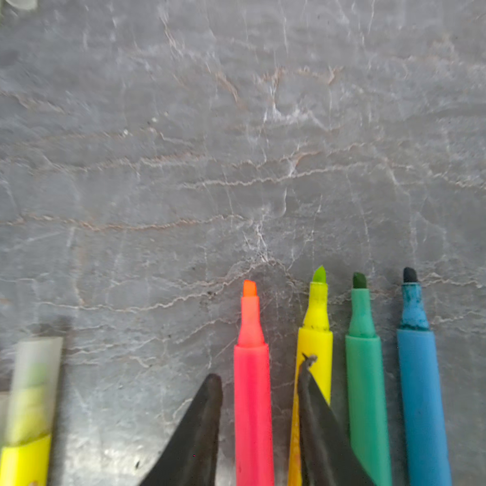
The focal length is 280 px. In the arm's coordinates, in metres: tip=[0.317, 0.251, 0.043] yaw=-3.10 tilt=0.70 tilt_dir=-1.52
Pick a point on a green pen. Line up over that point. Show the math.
Green pen: at (370, 442)
Where the gripper would land: (254, 377)
Error right in the picture ≈ 0.045 m
Error up in the picture ≈ -0.024 m
Picture right, in the arm's axes = (cos(yaw), sin(yaw)) = (cos(-3.10), sin(-3.10)) = (-0.999, -0.042)
Picture up, in the arm's axes = (-sin(yaw), cos(yaw)) = (0.042, -0.999)
Move = error right × picture right + error up × picture up = 0.045 × (-0.999, -0.042) + (-0.024) × (0.042, -0.999) = (-0.046, 0.022) m
Target = tip + move = (0.317, 0.251) + (-0.046, 0.022) = (0.271, 0.273) m
Distance to move = √((-0.046)² + 0.022²) = 0.051 m
Lined up before moving (within 0.02 m)? 0.051 ≥ 0.02, so no
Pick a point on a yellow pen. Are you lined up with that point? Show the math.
Yellow pen: at (24, 458)
Where the gripper would land: (254, 377)
Error right in the picture ≈ -0.087 m
Error up in the picture ≈ -0.025 m
Picture right, in the arm's axes = (cos(yaw), sin(yaw)) = (cos(-3.10), sin(-3.10)) = (-0.999, -0.042)
Picture up, in the arm's axes = (-sin(yaw), cos(yaw)) = (0.042, -0.999)
Move = error right × picture right + error up × picture up = -0.087 × (-0.999, -0.042) + (-0.025) × (0.042, -0.999) = (0.086, 0.029) m
Target = tip + move = (0.317, 0.251) + (0.086, 0.029) = (0.403, 0.280) m
Distance to move = √(0.086² + 0.029²) = 0.091 m
Lined up (within 0.02 m)? 0.091 ≥ 0.02, so no
